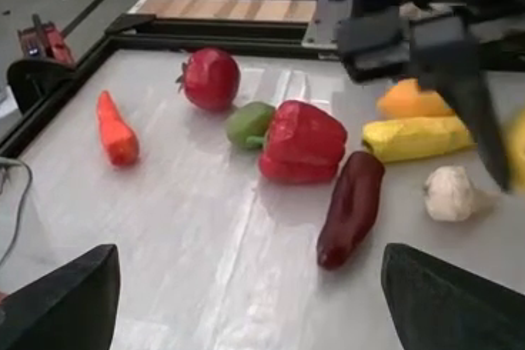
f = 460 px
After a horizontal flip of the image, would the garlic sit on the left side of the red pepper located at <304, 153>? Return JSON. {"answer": "yes"}
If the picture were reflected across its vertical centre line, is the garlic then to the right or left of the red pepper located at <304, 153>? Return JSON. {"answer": "left"}
